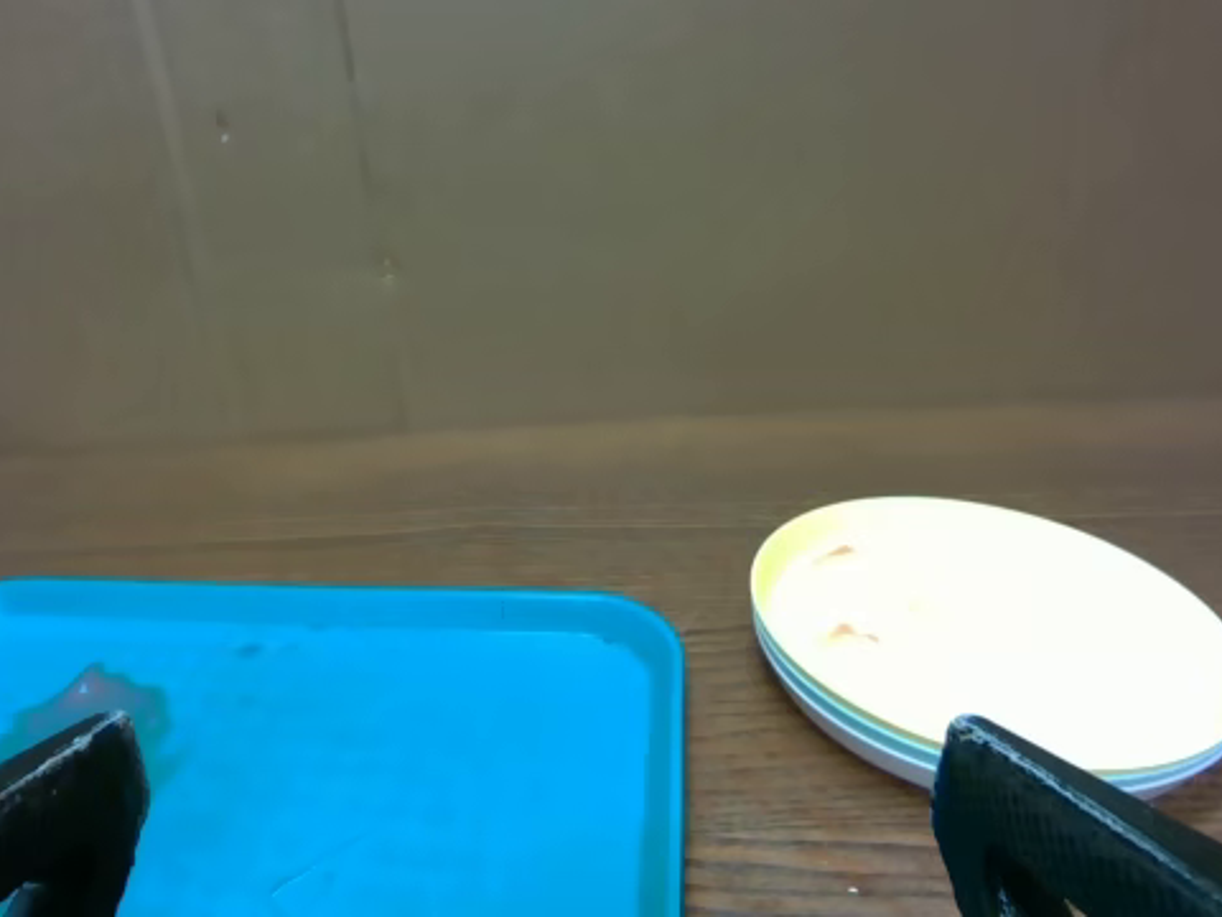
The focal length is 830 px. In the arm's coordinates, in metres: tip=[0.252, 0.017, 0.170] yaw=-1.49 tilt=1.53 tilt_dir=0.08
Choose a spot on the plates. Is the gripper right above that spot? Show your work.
Plates: pixel (1001, 638)
Going straight down, the gripper lands: below the image
Error right in the image: about 0.187 m
Error up in the image: about 0.216 m
Image right, in the arm's axes = (cos(yaw), sin(yaw)) = (cos(-1.49), sin(-1.49)) = (0.081, -0.997)
Image up, in the arm's axes = (-sin(yaw), cos(yaw)) = (0.997, 0.081)
Move = error right * image right + error up * image up = 0.187 * (0.081, -0.997) + 0.216 * (0.997, 0.081) = (0.230, -0.169) m
New position = tip + move = (0.252, 0.017) + (0.230, -0.169) = (0.482, -0.152) m
Distance to move = sqrt(0.230^2 + (-0.169)^2) = 0.285 m
Lined up (within 0.02 m)? 0.285 >= 0.02, so no
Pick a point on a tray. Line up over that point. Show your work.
Tray: pixel (390, 739)
Going straight down, the gripper lands: below the image
Error right in the image: about -0.078 m
Error up in the image: about 0.188 m
Image right, in the arm's axes = (cos(yaw), sin(yaw)) = (cos(-1.49), sin(-1.49)) = (0.081, -0.997)
Image up, in the arm's axes = (-sin(yaw), cos(yaw)) = (0.997, 0.081)
Move = error right * image right + error up * image up = -0.078 * (0.081, -0.997) + 0.188 * (0.997, 0.081) = (0.181, 0.093) m
New position = tip + move = (0.252, 0.017) + (0.181, 0.093) = (0.433, 0.110) m
Distance to move = sqrt(0.181^2 + 0.093^2) = 0.203 m
Lined up to begin with (within 0.02 m)? 0.203 >= 0.02, so no
